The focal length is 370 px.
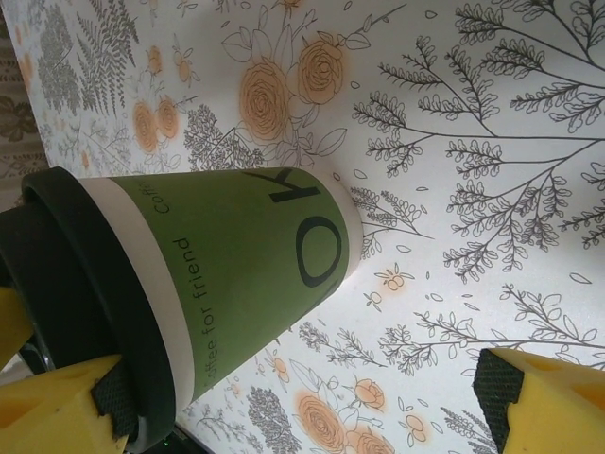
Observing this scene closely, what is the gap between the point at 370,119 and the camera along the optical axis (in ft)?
0.496

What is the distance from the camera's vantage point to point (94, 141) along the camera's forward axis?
0.383 m

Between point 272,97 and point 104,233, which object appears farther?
point 272,97

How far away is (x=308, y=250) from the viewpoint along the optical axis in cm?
13.9

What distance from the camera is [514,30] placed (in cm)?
10.9

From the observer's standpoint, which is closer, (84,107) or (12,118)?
(84,107)

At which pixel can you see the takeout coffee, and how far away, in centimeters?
(236, 266), 11.1 centimeters

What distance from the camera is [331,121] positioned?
0.541ft

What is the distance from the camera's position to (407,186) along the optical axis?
0.147 m

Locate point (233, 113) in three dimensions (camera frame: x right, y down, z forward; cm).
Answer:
(-4.1, -6.5, 21.2)

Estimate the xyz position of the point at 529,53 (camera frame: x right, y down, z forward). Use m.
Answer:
(0.067, -0.051, 0.108)

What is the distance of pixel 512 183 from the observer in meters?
0.120

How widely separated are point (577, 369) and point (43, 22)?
0.530m

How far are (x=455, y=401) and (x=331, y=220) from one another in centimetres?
9.4

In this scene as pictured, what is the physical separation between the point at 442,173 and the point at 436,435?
121 mm

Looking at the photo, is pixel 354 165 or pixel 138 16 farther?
pixel 138 16

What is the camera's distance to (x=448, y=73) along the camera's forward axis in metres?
0.125

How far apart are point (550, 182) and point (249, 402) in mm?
264
